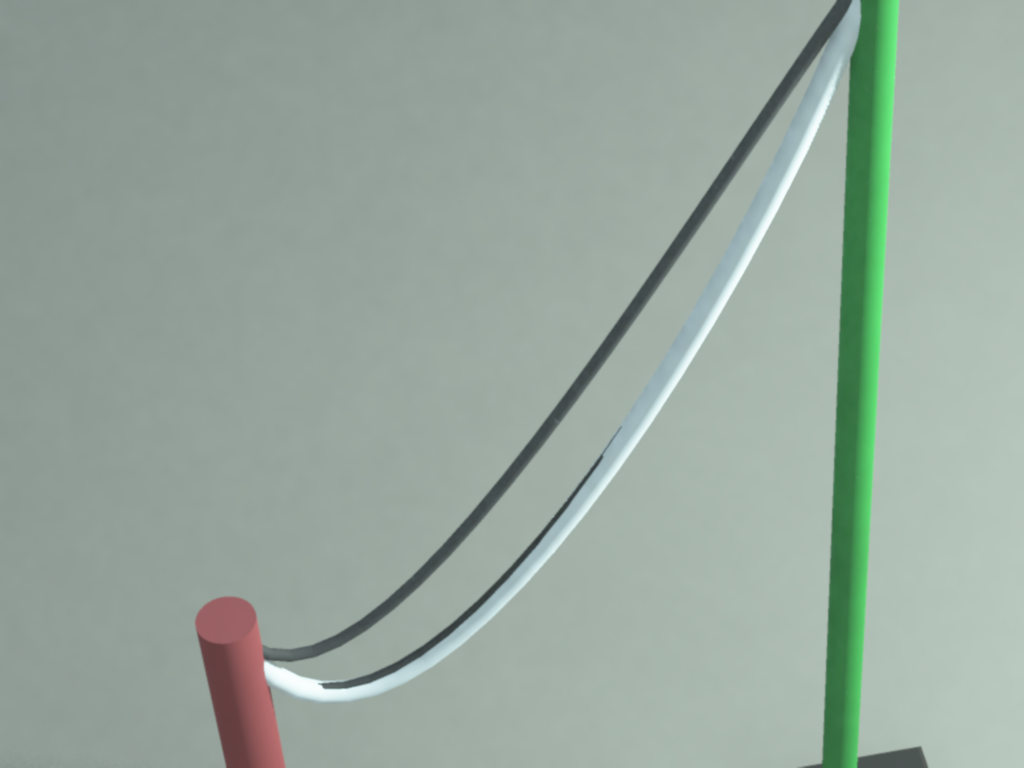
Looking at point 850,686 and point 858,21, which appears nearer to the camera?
point 858,21

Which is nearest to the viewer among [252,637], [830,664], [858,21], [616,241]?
[858,21]

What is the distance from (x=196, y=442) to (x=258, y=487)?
41 millimetres

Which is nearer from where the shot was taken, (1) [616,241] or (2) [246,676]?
(2) [246,676]

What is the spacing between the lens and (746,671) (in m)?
1.108

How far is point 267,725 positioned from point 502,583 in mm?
97

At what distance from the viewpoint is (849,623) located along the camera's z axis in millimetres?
944

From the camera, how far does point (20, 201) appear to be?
1338 mm

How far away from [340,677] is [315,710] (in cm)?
1.9

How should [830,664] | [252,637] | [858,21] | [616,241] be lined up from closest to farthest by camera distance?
[858,21] < [252,637] < [830,664] < [616,241]

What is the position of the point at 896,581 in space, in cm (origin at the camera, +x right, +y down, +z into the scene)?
(16.0, 8.2, 113.6)

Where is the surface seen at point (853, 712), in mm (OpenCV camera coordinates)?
(123, 118, 981)

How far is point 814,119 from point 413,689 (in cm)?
40.4

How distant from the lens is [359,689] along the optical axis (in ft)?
3.052

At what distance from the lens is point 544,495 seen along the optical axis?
1.181m

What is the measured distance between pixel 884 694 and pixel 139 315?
0.402 metres

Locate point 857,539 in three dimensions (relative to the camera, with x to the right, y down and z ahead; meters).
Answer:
(0.115, 0.052, 0.913)

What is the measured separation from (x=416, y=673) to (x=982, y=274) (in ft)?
1.456

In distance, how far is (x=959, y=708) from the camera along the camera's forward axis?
42.85 inches

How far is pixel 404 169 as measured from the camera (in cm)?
133.8

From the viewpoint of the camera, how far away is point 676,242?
0.812 metres

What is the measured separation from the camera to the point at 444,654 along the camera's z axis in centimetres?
92.3
